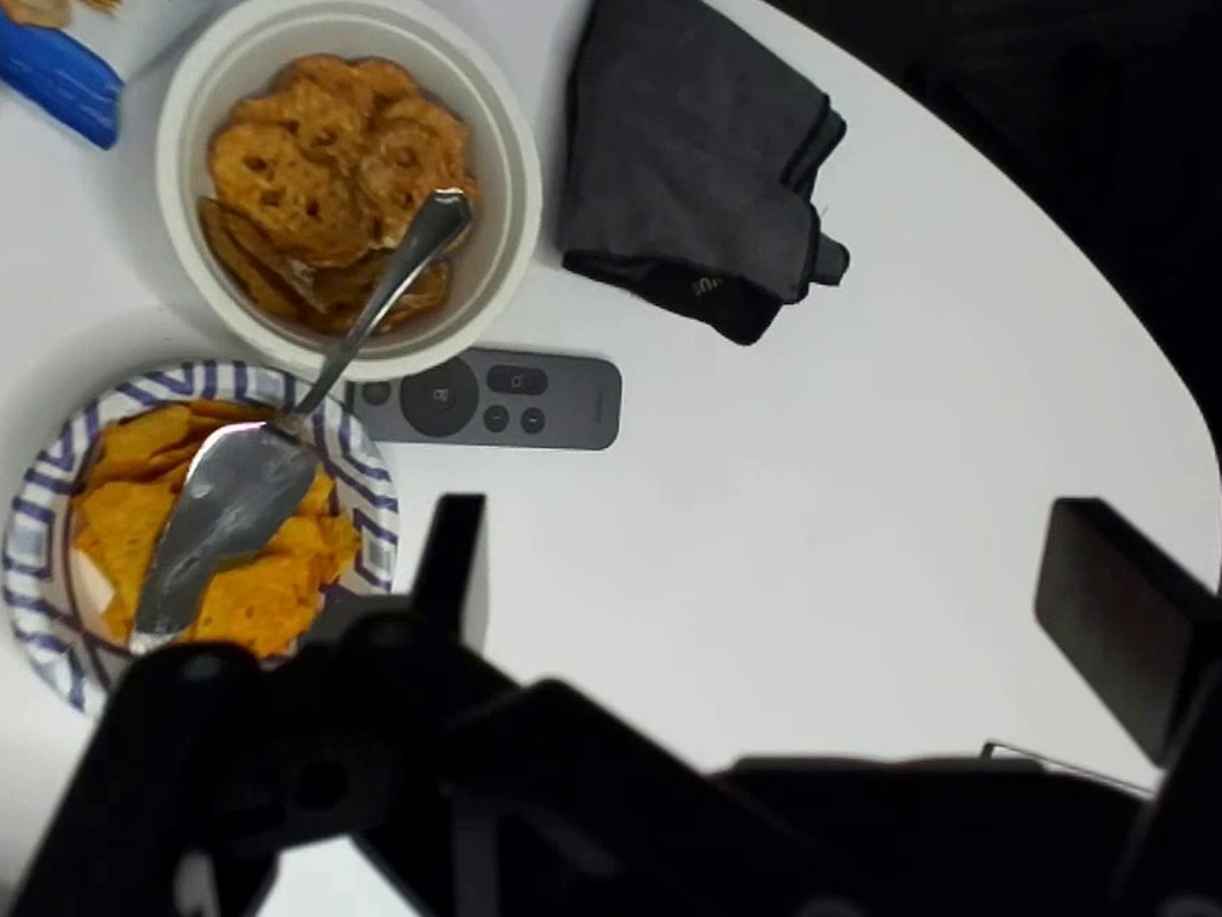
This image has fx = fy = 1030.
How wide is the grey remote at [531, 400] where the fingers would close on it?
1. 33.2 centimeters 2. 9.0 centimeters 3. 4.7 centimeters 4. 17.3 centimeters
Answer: 3. 4.7 centimeters
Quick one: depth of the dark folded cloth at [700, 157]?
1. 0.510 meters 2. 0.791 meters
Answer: 1. 0.510 meters
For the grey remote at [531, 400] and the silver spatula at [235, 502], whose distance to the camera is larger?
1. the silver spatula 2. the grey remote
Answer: 2. the grey remote
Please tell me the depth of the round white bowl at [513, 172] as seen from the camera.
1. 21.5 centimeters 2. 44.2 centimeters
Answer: 2. 44.2 centimeters
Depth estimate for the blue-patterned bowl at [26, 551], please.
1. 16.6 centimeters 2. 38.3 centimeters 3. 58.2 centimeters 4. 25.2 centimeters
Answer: 2. 38.3 centimeters
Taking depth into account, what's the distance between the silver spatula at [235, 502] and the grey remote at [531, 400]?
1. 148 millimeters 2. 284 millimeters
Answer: 1. 148 millimeters
